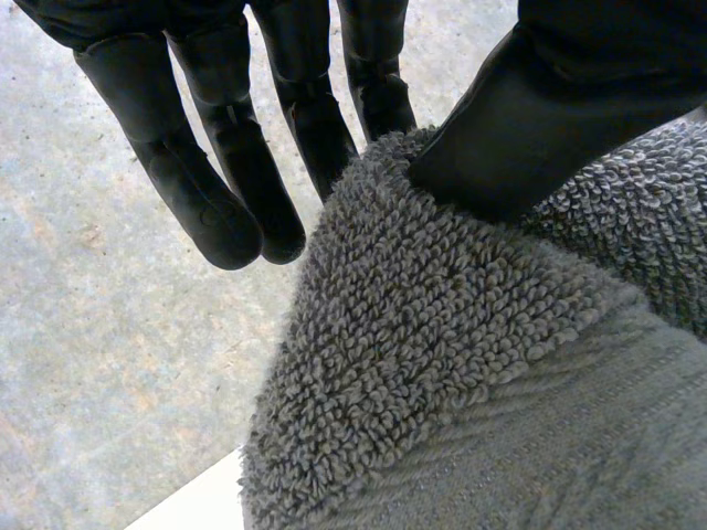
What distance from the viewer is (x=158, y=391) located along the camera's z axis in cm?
67.0

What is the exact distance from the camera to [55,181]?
25.89 inches

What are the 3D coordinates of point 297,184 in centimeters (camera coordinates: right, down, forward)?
(-10.2, -15.1, 78.3)

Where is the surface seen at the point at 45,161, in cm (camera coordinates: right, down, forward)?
(-47.2, -16.4, 65.6)

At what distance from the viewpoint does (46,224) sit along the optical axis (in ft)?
2.12

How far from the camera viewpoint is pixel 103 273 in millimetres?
664

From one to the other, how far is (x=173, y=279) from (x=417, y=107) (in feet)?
1.89

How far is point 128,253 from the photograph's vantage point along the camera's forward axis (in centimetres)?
68.0

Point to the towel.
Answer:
(442, 366)

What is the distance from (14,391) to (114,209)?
296 mm

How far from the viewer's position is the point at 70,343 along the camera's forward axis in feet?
2.10

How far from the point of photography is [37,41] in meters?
0.67

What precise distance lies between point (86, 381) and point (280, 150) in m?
0.48

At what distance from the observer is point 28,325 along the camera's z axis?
62.5cm

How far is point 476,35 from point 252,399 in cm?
88.5
